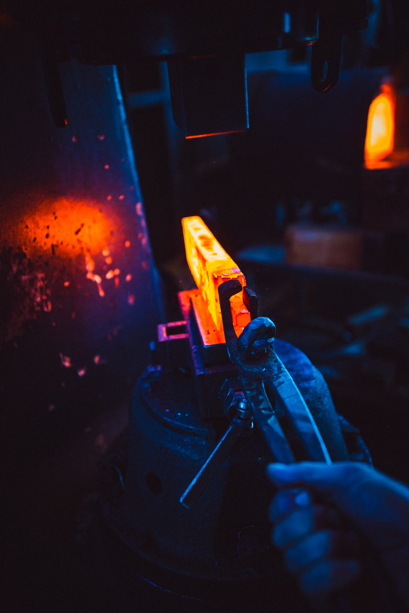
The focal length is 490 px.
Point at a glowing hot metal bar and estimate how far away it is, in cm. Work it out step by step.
Pixel: (213, 271)
Endpoints: (189, 217), (240, 332)
Apparent span = √((240 − 189)² + (332 − 217)²) = 126 px
Actual span ≈ 15.0 cm
Depth = focal length × actual span / apparent span = 490 × 15.0 / 126 = 58.3 cm
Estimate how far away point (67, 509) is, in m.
0.772
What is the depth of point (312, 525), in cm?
35.3
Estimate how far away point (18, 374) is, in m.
0.669
